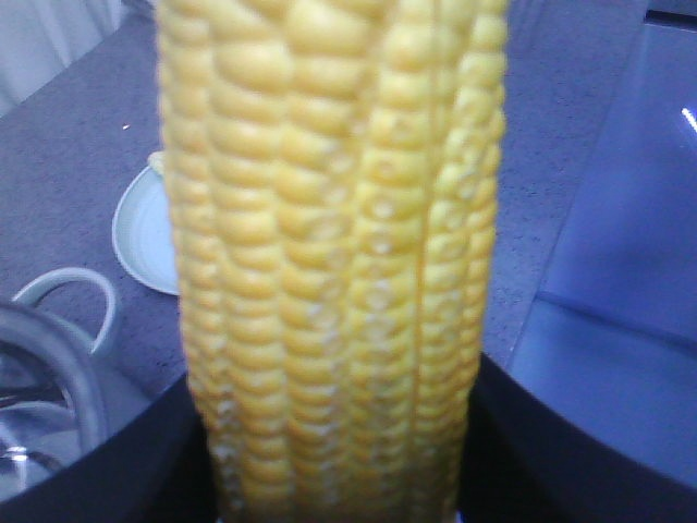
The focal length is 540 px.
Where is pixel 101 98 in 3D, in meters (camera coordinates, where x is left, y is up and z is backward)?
(0.281, 0.170, -0.654)

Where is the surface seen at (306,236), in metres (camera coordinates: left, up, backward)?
(0.004, 0.000, -0.072)

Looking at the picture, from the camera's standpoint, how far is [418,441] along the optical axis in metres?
0.089

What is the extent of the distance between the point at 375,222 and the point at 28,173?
62.4 cm

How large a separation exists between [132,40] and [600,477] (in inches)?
30.96

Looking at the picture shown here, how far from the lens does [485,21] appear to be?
0.070 m

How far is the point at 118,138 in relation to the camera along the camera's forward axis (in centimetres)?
60.3

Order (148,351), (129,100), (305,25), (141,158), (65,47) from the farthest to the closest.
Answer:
(65,47), (129,100), (141,158), (148,351), (305,25)

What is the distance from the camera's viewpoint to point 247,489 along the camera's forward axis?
89mm

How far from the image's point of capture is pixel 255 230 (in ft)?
0.242

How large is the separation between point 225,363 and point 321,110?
4.1cm

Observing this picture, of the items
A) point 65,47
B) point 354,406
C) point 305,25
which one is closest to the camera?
point 305,25

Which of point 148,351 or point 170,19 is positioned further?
point 148,351

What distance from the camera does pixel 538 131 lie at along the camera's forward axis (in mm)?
565

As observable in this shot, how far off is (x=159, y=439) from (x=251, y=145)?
4.5 cm

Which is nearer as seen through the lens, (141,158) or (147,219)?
(147,219)

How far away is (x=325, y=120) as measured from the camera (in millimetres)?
67

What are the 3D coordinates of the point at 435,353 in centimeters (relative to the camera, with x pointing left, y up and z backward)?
(-1.6, -1.8, -8.3)

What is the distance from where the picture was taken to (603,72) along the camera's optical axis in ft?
1.973

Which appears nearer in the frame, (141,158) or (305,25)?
(305,25)

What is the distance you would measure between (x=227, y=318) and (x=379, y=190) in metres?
0.030

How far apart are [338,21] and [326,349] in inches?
1.74

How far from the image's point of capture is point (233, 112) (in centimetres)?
6.9
